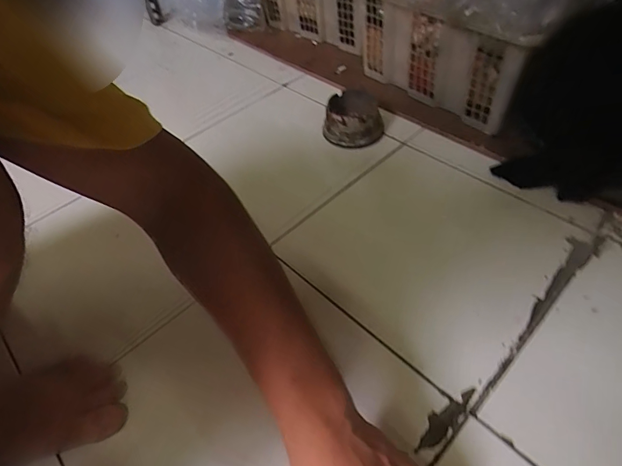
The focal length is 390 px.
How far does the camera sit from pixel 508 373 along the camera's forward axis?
1.297ft

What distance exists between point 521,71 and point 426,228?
263mm

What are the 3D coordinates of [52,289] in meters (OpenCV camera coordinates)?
(-0.335, 0.073, 0.508)

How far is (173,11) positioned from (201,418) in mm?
1073

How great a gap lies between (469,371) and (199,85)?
0.823 meters

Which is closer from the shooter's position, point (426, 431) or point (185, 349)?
point (426, 431)

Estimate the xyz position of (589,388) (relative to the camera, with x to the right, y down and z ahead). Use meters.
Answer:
(0.278, 0.156, 0.391)

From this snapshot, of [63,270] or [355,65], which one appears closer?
[63,270]

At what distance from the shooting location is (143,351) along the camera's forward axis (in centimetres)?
43.3

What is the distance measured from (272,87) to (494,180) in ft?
1.578

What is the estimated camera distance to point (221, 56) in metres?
0.934

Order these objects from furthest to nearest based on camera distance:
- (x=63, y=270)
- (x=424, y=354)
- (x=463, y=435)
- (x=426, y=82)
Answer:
(x=426, y=82) → (x=63, y=270) → (x=424, y=354) → (x=463, y=435)

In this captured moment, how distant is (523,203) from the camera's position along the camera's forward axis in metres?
0.557

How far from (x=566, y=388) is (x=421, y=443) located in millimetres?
162

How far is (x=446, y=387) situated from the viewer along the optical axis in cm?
39.2

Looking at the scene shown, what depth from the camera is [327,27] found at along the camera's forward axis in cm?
89.4

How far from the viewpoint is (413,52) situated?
26.86 inches

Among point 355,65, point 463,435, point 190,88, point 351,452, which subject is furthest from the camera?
point 190,88

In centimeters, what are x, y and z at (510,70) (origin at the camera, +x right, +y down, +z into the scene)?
(28.7, -23.3, 56.2)

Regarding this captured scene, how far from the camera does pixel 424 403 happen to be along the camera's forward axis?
0.383 m

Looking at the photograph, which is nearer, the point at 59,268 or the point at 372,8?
the point at 59,268

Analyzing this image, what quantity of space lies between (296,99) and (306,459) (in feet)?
2.211

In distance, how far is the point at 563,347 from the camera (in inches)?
16.30
